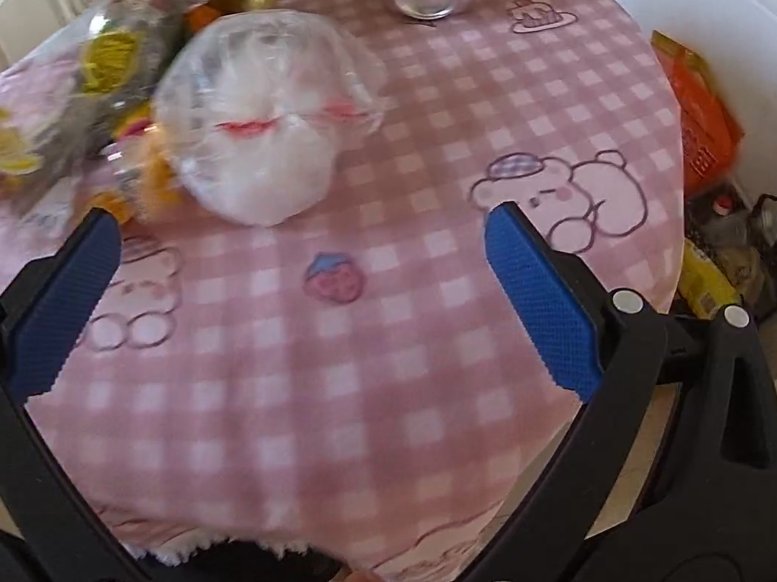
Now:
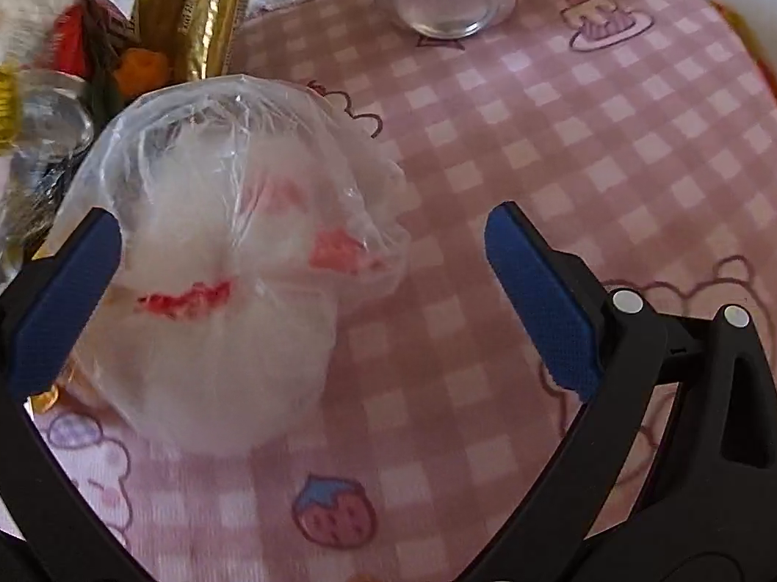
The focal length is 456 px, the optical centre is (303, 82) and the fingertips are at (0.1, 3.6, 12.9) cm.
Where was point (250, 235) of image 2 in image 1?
[288, 93]
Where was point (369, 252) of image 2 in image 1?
[360, 107]
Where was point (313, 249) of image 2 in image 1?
[327, 103]
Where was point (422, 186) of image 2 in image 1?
[400, 97]
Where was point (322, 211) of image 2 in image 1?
[333, 84]
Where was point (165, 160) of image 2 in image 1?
[237, 51]
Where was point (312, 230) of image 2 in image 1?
[326, 93]
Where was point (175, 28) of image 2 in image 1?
out of view
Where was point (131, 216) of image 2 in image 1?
[213, 80]
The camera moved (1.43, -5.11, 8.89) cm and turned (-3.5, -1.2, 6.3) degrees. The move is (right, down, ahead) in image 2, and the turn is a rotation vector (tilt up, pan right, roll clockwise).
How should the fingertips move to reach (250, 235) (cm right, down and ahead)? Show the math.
In image 1: (288, 93)
Lens distortion: small
With the camera's turn undone = (288, 93) rotated by (3.5, 1.2, -6.3) degrees = (297, 66)
Disparity in y = 66 - 235 = -169 px
Pixels from centre = 66 - 82 = -16 px
Depth = (focal length * move down - pixels from centre * move ahead) / disparity = (456 * (-5.11) - (-16) * 8.89) / (-169) = (-2330.16 - (-142.24)) / (-169) = -2187.92 / (-169) = 12.9 cm
Right of the camera ~ -1.6 cm
Down from the camera ~ 4.6 cm
From the fingertips = (right, down, depth) - fingertips = (-1.6, 4.6, 12.9) - (0.1, 3.6, 12.9) = (-1.7, 1.0, 0.0) cm
Between the fingers? yes
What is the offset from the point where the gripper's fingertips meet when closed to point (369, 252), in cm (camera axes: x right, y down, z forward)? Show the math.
In image 1: (360, 107)
Lens distortion: small
With the camera's turn undone = (360, 107) rotated by (3.5, 1.2, -6.3) degrees = (371, 72)
Disparity in y = 72 - 252 = -180 px
Pixels from centre = 72 - 82 = -10 px
Depth = (focal length * move down - pixels from centre * move ahead) / disparity = (456 * (-5.11) - (-10) * 8.89) / (-180) = (-2330.16 - (-88.9)) / (-180) = -2241.26 / (-180) = 12.5 cm
Right of the camera ~ 1.9 cm
Down from the camera ~ 4.9 cm
From the fingertips = (right, down, depth) - fingertips = (1.9, 4.9, 12.5) - (0.1, 3.6, 12.9) = (1.8, 1.3, -0.4) cm
Between the fingers? maybe
